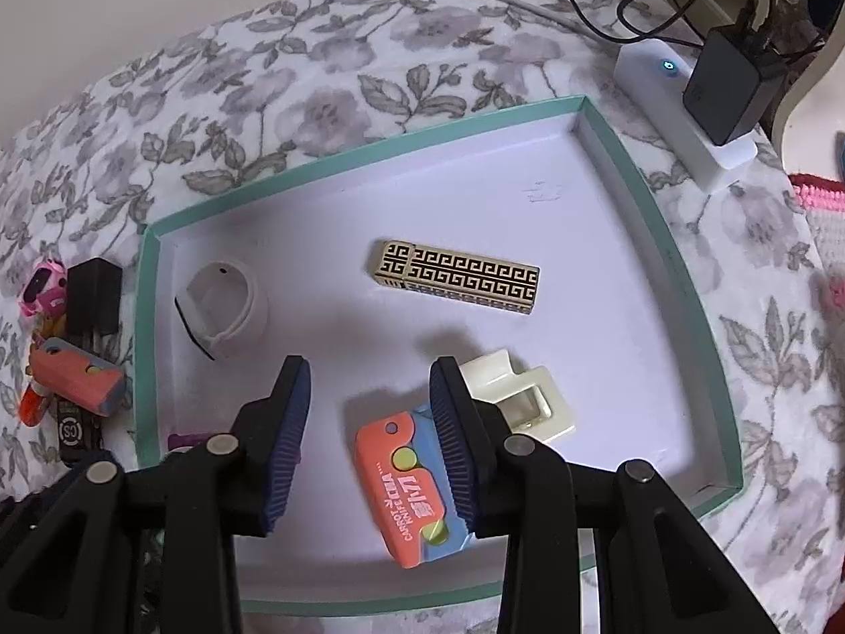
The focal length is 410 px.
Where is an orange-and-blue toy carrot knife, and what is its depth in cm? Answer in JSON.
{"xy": [412, 484], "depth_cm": 15.5}
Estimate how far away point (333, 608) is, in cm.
13.8
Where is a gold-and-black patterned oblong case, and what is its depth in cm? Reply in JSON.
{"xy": [458, 277], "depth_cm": 19.4}
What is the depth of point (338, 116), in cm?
28.1
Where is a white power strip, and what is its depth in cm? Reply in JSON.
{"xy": [681, 118], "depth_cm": 18.8}
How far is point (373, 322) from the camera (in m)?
0.212
